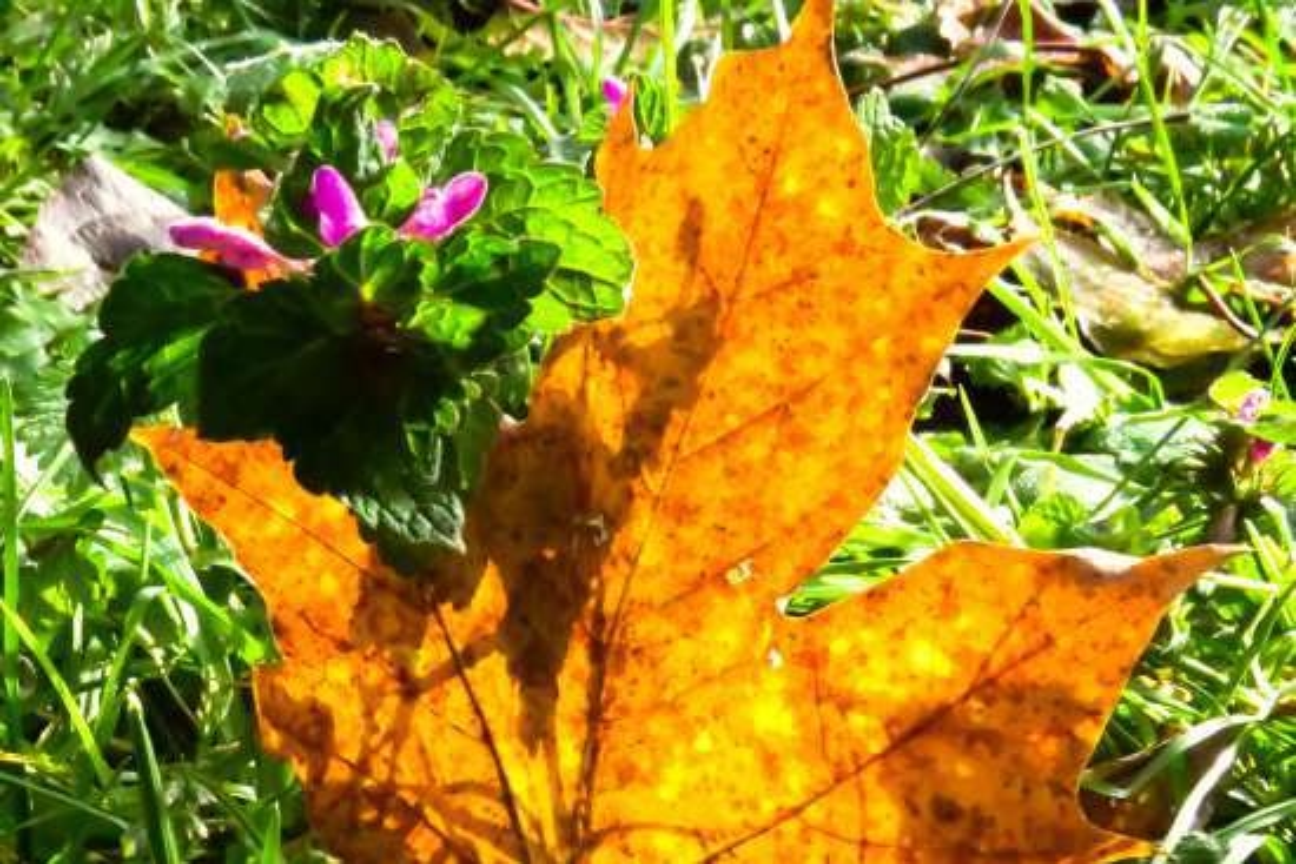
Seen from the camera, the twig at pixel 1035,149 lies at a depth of 0.39 meters.
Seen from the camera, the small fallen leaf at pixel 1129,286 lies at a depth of 0.40 meters.
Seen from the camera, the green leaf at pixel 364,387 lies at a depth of 0.24 meters.
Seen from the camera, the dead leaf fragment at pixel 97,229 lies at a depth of 0.36 meters.
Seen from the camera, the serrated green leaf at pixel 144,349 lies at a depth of 0.24 meters.
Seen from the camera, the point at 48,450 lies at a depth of 0.32 meters.
